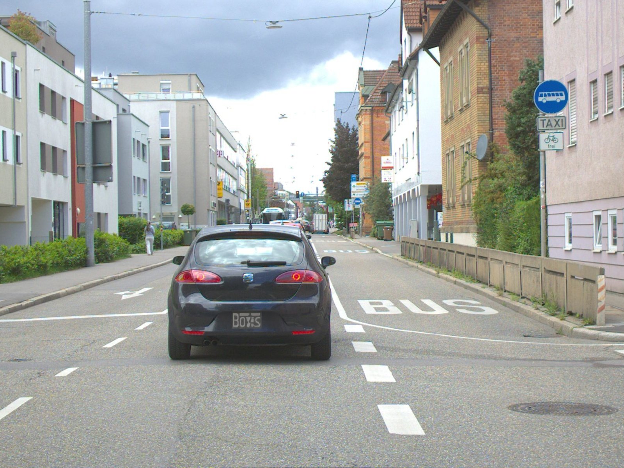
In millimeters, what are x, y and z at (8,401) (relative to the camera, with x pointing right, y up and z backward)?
(-2576, -1413, -11359)

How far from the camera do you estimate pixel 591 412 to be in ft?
34.9

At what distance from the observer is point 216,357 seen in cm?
1334

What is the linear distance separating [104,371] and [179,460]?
17.3 ft

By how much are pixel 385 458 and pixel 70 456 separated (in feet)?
6.71

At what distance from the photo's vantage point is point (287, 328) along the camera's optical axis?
13.2 m

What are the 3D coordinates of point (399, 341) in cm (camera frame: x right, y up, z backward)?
(112, -137, -1712)

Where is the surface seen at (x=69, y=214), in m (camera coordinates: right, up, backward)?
(-12.40, 0.97, -68.36)

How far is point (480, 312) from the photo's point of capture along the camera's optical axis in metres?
22.6

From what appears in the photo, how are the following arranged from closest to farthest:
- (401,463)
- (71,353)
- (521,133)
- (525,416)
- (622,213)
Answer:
1. (401,463)
2. (525,416)
3. (71,353)
4. (622,213)
5. (521,133)

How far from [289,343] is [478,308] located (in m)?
11.0

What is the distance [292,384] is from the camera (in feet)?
40.2

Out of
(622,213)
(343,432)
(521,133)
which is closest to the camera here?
(343,432)

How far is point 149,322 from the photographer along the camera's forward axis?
68.4ft

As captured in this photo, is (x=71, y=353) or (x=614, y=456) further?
(x=71, y=353)

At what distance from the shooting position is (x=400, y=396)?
11573 mm

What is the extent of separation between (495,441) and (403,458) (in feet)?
3.12

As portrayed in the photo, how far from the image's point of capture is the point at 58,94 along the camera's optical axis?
64321 mm

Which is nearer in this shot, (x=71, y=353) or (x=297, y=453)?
(x=297, y=453)

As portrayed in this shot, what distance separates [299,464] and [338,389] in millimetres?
3831

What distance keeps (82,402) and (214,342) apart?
2206 mm

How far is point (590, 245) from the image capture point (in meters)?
27.8

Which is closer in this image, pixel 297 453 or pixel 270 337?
pixel 297 453
